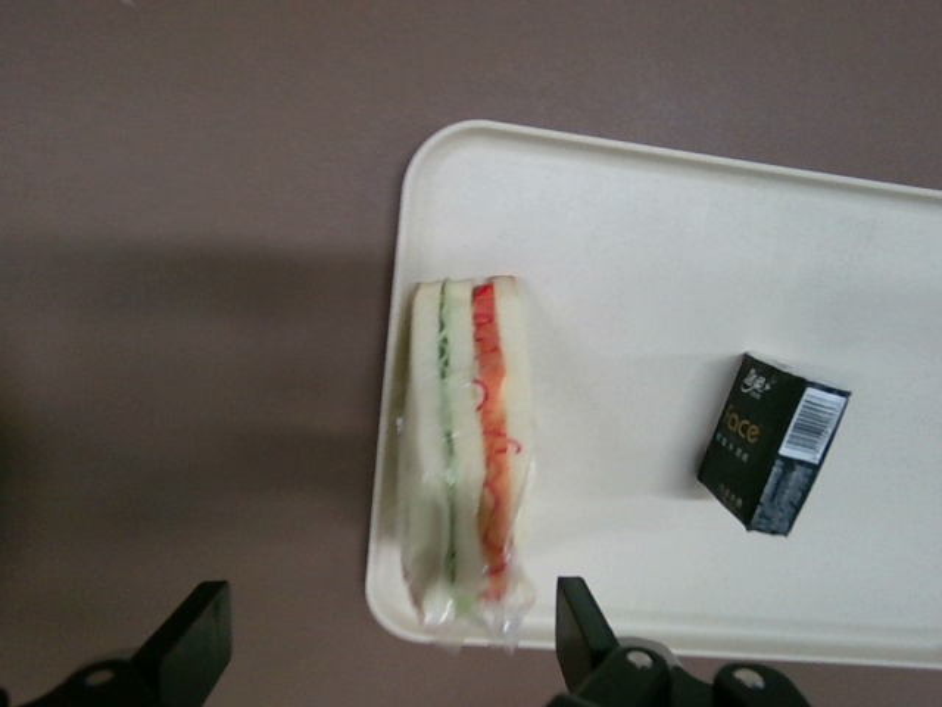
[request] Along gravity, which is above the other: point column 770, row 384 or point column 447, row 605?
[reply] Point column 447, row 605.
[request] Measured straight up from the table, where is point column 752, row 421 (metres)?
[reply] 0.035 m.
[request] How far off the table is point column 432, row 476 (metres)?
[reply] 0.093 m.
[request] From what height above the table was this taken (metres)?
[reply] 0.279 m.
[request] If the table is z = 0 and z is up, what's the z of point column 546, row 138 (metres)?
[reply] 0.000 m.
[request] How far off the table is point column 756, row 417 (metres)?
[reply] 0.036 m.
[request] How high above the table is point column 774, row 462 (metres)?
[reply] 0.059 m.
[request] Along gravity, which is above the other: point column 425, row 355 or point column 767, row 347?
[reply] Point column 425, row 355.
